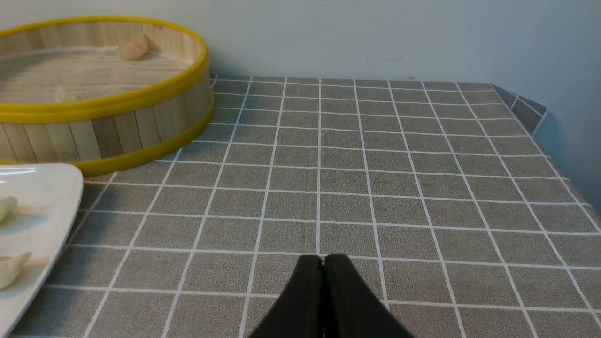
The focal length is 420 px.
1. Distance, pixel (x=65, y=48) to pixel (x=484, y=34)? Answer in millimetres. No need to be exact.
539 millimetres.
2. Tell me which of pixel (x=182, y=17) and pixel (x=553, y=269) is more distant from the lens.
Pixel (x=182, y=17).
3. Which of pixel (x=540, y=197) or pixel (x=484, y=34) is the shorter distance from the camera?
Pixel (x=540, y=197).
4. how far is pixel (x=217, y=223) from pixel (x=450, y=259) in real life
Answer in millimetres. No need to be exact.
184 millimetres.
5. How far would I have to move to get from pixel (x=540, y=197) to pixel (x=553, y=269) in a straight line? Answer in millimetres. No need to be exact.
86 millimetres.
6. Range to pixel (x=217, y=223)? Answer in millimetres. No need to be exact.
346 millimetres.
